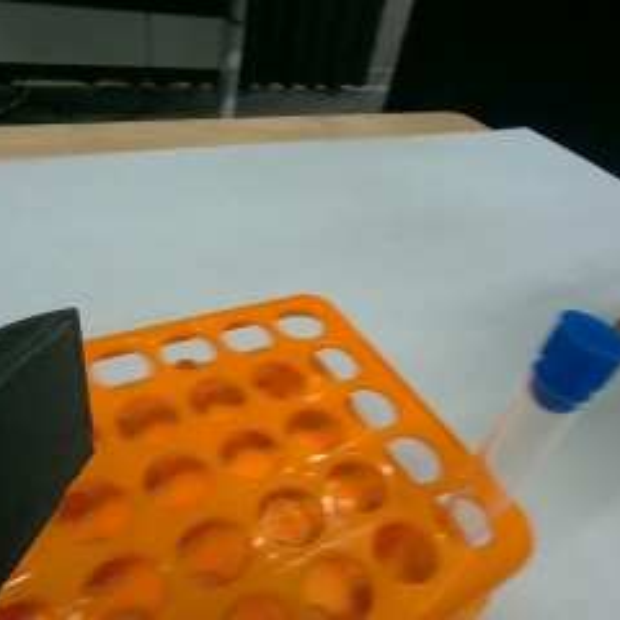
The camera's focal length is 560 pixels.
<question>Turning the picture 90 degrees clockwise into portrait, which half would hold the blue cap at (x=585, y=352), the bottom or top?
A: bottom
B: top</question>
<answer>A</answer>
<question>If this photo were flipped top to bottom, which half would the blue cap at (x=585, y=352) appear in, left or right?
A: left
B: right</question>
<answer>B</answer>
